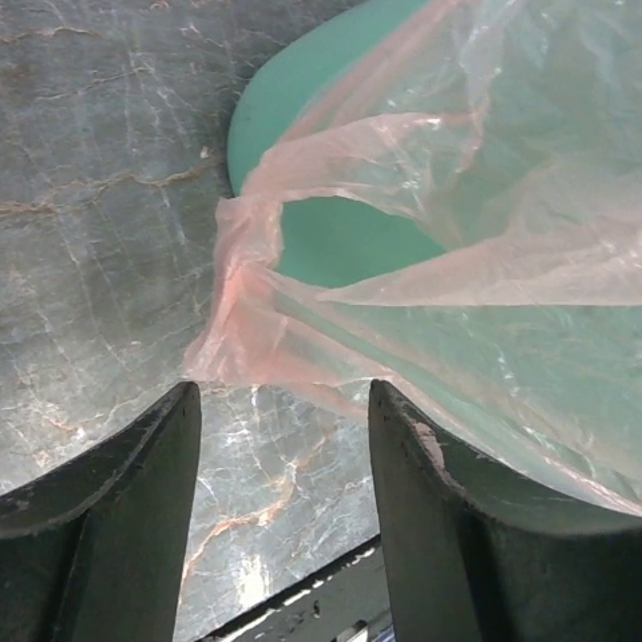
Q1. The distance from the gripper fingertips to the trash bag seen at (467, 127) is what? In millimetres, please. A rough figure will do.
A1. 77

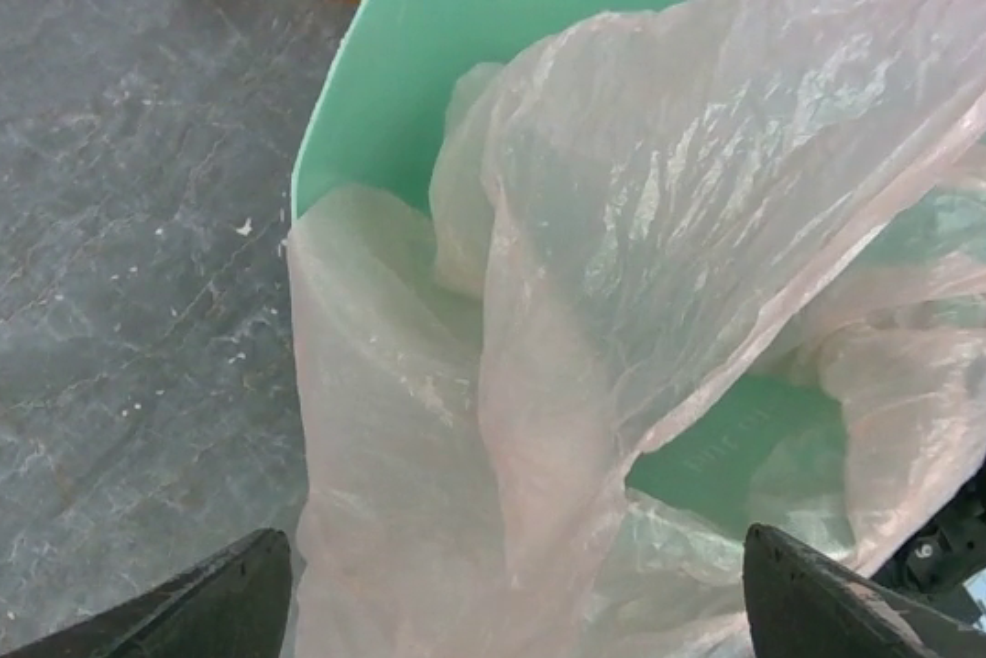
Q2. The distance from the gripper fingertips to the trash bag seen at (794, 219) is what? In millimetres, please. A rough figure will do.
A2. 94

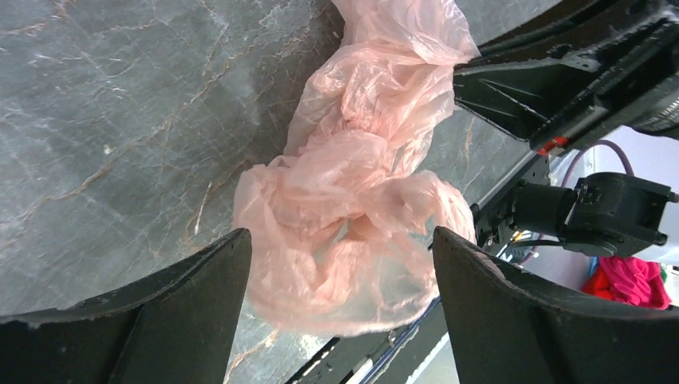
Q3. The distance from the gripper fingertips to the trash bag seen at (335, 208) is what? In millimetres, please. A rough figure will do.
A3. 18

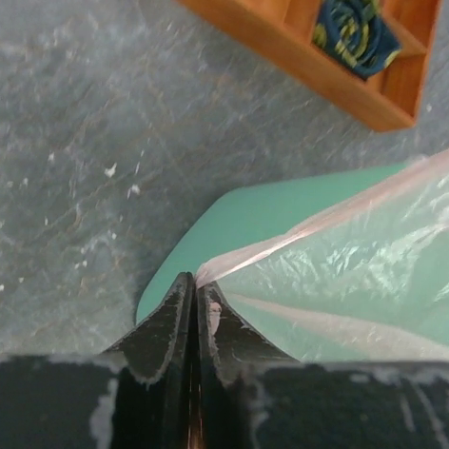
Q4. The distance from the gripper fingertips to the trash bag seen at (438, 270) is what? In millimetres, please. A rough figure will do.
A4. 91

